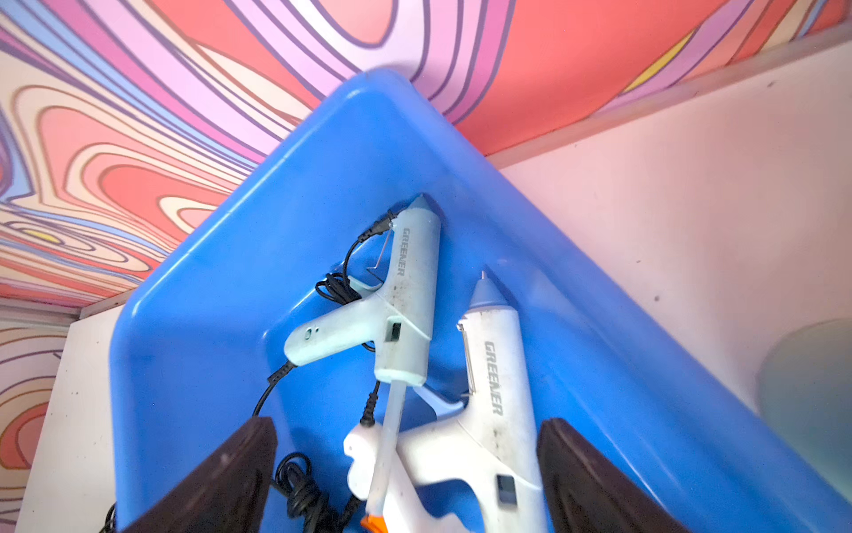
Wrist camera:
1. Up or down from the gripper's aim in the wrist cam: how far to the white glue gun at column 477, row 447?
You need 0.103 m down.
2. How far is it, along the gripper's heading, from the fingertips to the white glue gun at column 477, row 447?
About 0.066 m along the axis.
3. Please report the distance between the lens and the blue storage box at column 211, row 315.
Approximately 0.297 m.
